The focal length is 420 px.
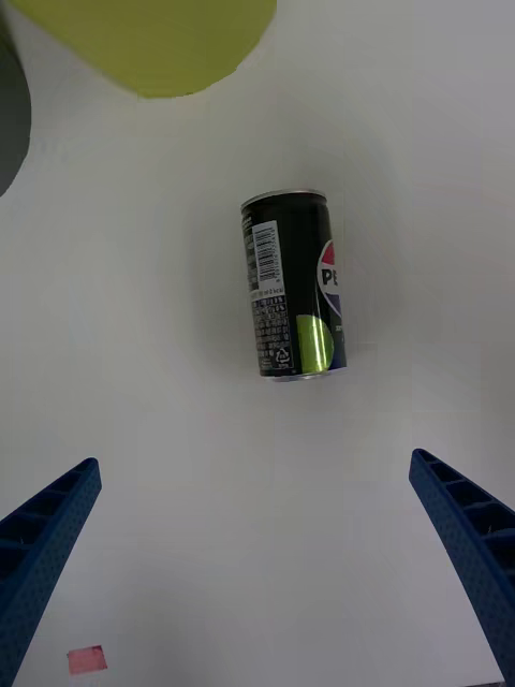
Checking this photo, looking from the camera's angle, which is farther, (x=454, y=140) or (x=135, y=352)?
(x=135, y=352)

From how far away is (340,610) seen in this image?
28.1 cm

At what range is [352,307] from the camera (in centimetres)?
27.1

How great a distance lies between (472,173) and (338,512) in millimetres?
229

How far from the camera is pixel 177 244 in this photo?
29.7 centimetres

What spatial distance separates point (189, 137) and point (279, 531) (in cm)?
27.9

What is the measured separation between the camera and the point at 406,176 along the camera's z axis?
0.260 metres

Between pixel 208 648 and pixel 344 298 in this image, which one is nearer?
pixel 344 298

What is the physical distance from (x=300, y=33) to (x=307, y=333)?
20.0 cm

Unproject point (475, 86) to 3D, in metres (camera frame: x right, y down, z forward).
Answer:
(0.133, -0.155, 0.248)

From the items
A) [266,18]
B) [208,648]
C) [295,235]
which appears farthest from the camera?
[208,648]

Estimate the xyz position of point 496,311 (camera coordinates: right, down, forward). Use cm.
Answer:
(14.6, -2.1, 25.1)

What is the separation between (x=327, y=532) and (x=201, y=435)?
10.8 cm

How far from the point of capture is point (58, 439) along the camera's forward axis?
0.327 metres

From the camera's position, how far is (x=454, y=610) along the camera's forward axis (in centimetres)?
26.5

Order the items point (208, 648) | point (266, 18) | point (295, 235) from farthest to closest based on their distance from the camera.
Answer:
point (208, 648), point (266, 18), point (295, 235)

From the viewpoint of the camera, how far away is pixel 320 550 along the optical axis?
28.3 cm

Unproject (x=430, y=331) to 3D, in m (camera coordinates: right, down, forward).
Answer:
(0.110, -0.010, 0.260)

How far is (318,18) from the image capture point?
10.52 inches

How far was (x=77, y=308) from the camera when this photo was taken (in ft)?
1.043

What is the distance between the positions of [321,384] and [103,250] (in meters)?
0.185

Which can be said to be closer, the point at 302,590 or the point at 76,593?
the point at 302,590

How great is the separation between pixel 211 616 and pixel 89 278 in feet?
0.866
